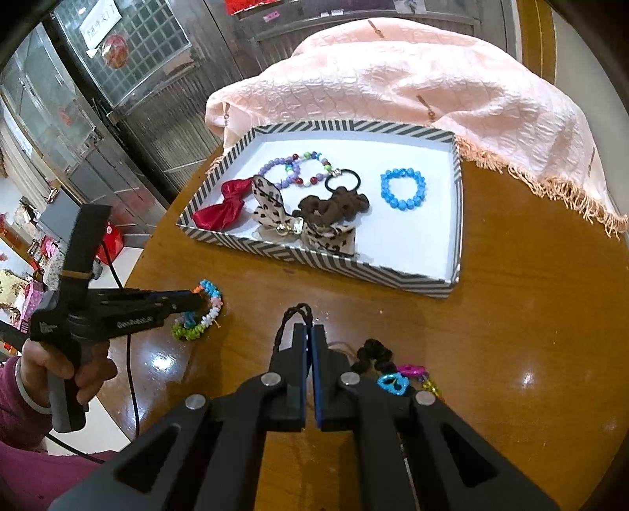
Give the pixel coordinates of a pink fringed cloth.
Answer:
(413,87)

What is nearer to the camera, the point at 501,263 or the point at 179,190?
the point at 501,263

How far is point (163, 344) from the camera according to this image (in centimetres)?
24.7

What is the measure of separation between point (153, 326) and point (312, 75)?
1.315 feet

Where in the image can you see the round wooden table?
(511, 315)

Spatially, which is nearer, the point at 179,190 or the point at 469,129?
the point at 469,129

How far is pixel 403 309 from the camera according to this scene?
19.5cm

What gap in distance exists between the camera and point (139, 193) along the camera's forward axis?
1.22 metres

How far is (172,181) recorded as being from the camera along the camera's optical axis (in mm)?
1189

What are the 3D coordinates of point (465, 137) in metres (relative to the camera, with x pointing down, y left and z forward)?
(-0.199, -0.245, 0.265)

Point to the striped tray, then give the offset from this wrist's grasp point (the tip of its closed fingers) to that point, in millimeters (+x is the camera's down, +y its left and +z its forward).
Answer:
(326, 262), offset (-42, -19, 83)

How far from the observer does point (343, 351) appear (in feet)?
0.63

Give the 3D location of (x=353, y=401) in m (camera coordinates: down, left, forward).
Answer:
(0.044, -0.016, 0.070)

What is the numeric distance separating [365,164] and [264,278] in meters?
0.20

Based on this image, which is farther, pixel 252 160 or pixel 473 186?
pixel 252 160

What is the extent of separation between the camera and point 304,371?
0.283 feet

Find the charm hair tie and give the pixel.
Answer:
(393,377)

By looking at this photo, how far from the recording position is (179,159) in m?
1.01

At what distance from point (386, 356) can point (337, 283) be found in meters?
0.08

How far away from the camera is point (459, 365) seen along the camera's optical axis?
15.5cm

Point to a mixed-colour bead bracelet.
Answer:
[315, 167]

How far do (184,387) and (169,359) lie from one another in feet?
0.14
